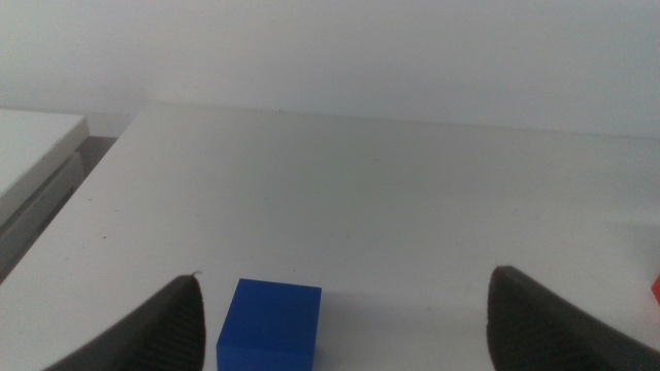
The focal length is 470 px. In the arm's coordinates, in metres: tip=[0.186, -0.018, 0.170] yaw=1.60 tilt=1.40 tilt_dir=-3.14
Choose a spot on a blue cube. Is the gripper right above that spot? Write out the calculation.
Blue cube: pixel (270, 325)
Going straight down, the gripper lands: below the image
Error right in the image ≈ -0.024 m
Error up in the image ≈ 0.093 m
Image right, in the arm's axes = (cos(yaw), sin(yaw)) = (cos(1.60), sin(1.60)) = (-0.029, 1.000)
Image up, in the arm's axes = (-sin(yaw), cos(yaw)) = (-1.000, -0.029)
Move = error right × image right + error up × image up = -0.024 × (-0.029, 1.000) + 0.093 × (-1.000, -0.029) = (-0.092, -0.027) m
Goal = tip + move = (0.186, -0.018) + (-0.092, -0.027) = (0.094, -0.045) m
Distance to move = √((-0.092)² + (-0.027)²) = 0.096 m
Lined up (within 0.02 m)? 0.096 ≥ 0.02, so no
